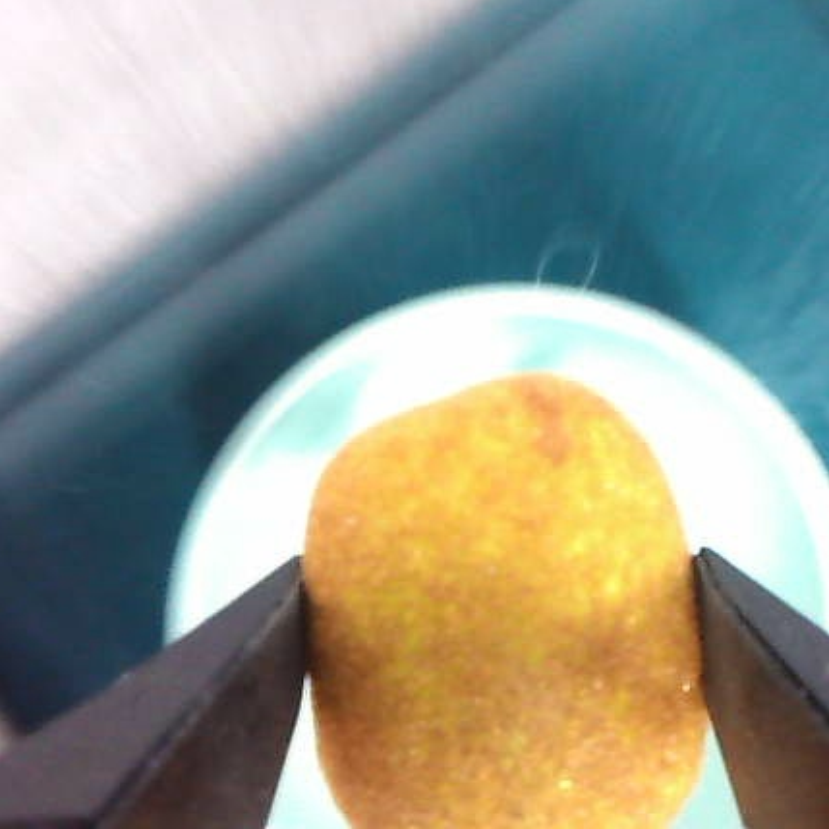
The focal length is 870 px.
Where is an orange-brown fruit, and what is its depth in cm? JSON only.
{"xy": [505, 654], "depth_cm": 10.7}
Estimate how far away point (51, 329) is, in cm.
22.2
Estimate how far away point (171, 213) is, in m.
0.227
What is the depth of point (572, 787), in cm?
10.6
